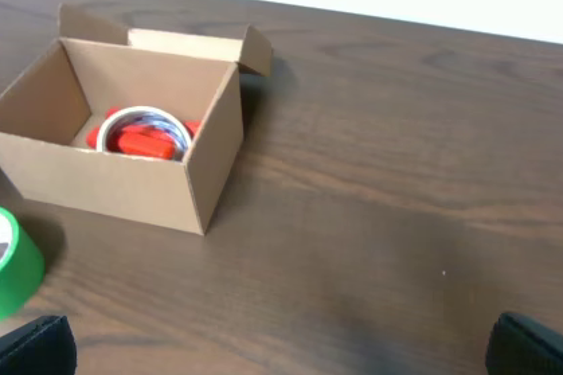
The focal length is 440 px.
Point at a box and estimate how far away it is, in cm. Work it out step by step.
Pixel: (110, 63)
Endpoints: (11, 86), (242, 134)
Size in pixels = sqrt((242 - 11)**2 + (134 - 86)**2) = 236 px
True size ~ 21.9 cm
Distance from the camera = focal length * true size / size in pixels = 440 * 21.9 / 236 = 40.8 cm
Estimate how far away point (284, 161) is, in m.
0.463
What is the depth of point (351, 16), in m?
0.645
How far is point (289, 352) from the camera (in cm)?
33.6
